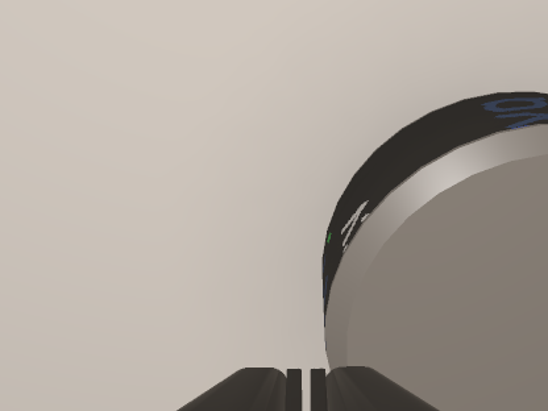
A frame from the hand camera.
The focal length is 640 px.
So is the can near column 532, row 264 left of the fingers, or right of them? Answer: Right
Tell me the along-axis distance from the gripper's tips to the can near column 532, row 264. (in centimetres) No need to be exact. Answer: 4 centimetres
